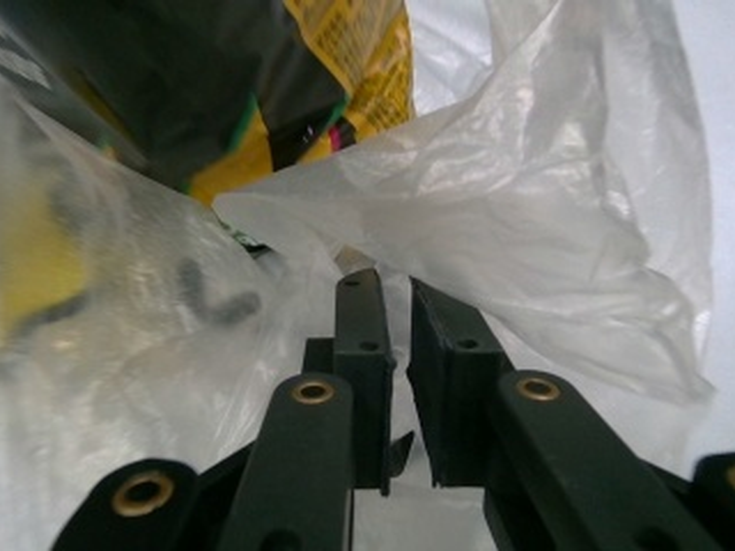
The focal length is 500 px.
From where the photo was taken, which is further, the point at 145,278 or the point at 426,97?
the point at 426,97

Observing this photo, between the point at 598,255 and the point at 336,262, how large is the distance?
8.6cm

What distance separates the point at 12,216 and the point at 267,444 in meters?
0.168

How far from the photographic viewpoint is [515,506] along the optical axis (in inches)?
2.70

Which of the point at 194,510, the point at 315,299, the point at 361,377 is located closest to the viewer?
the point at 194,510

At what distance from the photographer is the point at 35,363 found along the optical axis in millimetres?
133

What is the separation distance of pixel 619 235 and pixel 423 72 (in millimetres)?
113

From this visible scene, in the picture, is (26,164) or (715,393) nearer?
(715,393)

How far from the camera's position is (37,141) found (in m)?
0.193

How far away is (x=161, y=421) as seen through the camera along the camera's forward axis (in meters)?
0.120

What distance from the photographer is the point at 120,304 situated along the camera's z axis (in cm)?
15.3

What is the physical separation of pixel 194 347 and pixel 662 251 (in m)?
0.158

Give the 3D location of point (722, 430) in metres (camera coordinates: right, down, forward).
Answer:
(0.098, 0.043, 0.140)

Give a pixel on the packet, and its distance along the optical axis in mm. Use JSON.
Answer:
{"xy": [214, 79], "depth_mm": 97}

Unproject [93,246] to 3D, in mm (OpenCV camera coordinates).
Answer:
(-93, -10, 166)

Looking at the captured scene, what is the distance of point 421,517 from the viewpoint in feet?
0.398

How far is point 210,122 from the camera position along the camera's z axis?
0.348ft

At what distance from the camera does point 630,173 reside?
0.637 feet
